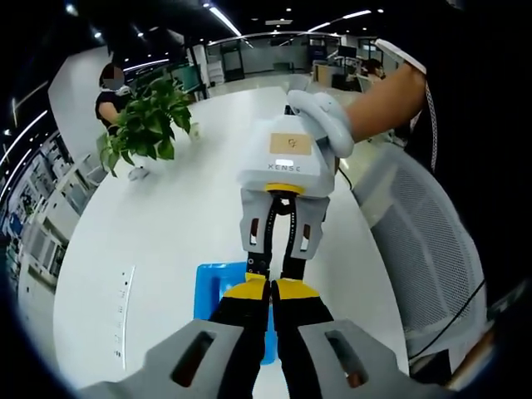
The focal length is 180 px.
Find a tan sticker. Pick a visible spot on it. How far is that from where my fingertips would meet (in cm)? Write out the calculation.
Where the fingertips would meet: pixel (274, 282), depth ≈ 11.6 cm
Tan sticker: pixel (283, 143), depth ≈ 10.3 cm
Ahead = object depth − fingertip depth = 10.3 − 11.6 = -1.3 cm
Right of the fingertips ≈ 0.5 cm
Down from the fingertips ≈ -9.3 cm
Distance = √(ahead² + right² + down²) = √((-1.3)² + 0.5² + (-9.3)²) = 9.4 cm
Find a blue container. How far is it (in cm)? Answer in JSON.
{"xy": [214, 278], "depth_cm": 30.0}
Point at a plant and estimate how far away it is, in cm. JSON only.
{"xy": [145, 133], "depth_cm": 41.4}
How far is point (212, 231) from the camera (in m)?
0.38
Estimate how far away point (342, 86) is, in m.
3.83
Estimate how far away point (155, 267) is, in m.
0.33
